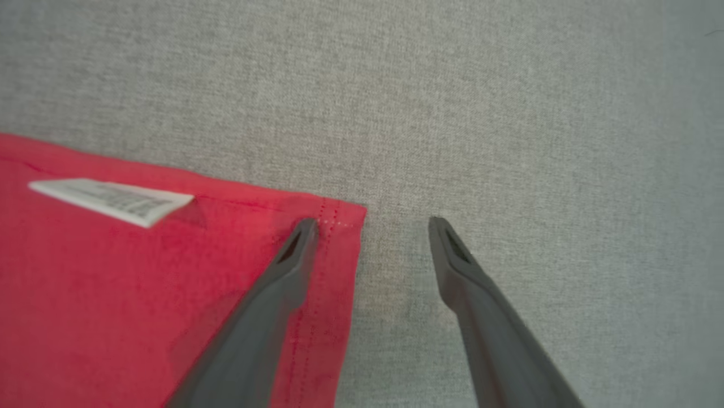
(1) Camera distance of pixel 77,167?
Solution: About 9.1 centimetres
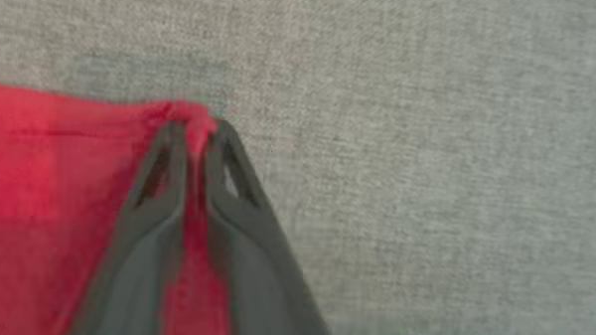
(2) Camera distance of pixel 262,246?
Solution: About 7.2 centimetres
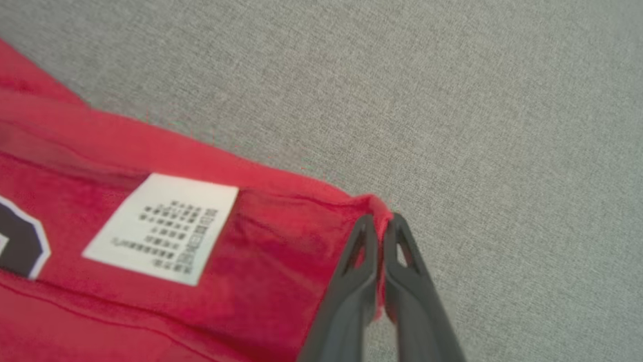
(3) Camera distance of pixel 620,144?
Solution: About 21.7 centimetres
